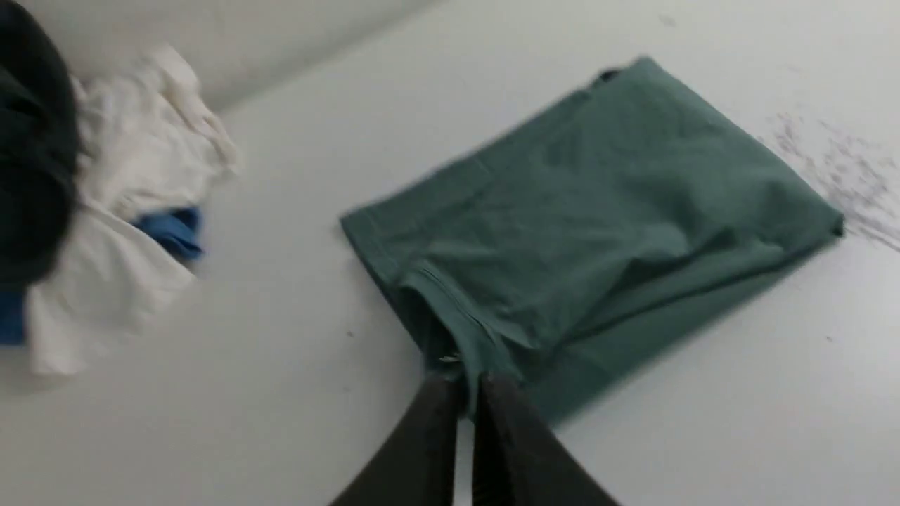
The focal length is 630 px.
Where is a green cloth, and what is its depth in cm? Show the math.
Pixel: (601, 230)
Edge pixels: (416, 340), (745, 133)
Size in pixels = sqrt((745 - 416)^2 + (340 - 133)^2) = 389 px
True size ≈ 31.5 cm
Distance from the camera = focal length * true size / size in pixels = 630 * 31.5 / 389 = 51.0 cm
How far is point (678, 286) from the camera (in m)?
0.447
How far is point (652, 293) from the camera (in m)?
0.445
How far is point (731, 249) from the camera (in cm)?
46.4
